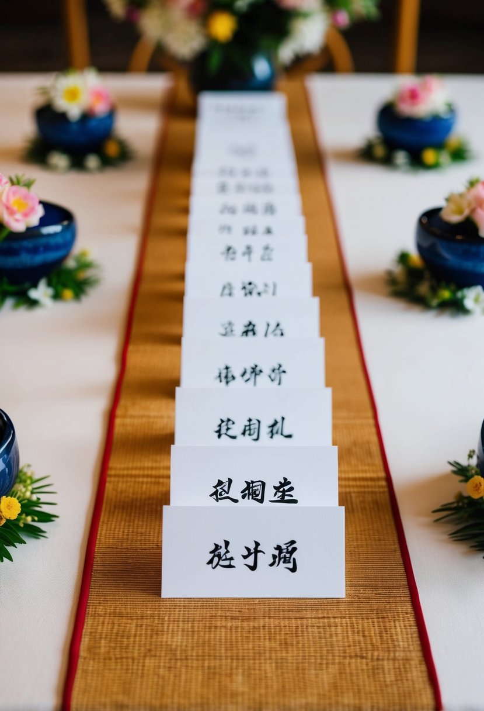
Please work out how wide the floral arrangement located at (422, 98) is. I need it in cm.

It measures about 5.4 centimetres.

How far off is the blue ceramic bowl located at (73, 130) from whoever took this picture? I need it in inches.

49.7 inches.

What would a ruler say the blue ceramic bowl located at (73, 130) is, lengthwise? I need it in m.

It's 0.073 metres long.

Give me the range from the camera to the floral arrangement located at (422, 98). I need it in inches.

Maybe 49.0 inches.

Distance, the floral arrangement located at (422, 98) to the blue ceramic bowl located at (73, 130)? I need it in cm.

Roughly 34.2 centimetres in a straight line.

